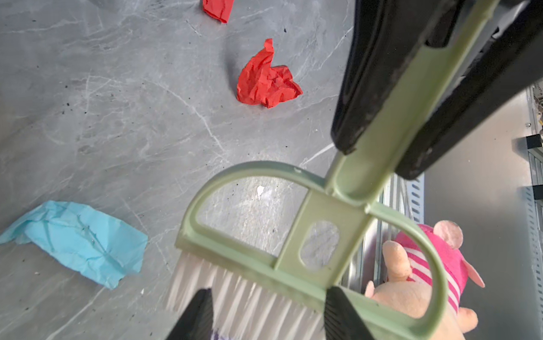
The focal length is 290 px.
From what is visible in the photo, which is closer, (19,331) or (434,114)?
(434,114)

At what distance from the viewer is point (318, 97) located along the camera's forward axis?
0.356 metres

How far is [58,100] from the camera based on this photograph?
0.713 feet

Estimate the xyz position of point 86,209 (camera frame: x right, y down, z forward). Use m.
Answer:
(-0.129, 0.025, 0.205)

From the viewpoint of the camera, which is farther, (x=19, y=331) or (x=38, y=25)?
(x=38, y=25)

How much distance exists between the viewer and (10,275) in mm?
194

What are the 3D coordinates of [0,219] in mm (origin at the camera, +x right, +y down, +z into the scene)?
(-180, 30, 194)

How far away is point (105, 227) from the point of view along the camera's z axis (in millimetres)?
212

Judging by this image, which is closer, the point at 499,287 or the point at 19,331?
the point at 19,331

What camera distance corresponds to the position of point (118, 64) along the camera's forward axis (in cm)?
24.2

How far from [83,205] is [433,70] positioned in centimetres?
22.2

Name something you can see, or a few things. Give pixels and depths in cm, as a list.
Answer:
- light blue scrap (77, 239): 20.2 cm

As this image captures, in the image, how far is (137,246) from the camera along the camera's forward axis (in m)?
0.212

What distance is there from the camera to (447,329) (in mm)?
278

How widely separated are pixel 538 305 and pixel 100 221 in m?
0.723

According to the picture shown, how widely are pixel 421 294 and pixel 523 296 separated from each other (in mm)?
394

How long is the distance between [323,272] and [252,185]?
0.180 m

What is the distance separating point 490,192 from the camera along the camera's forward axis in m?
0.539
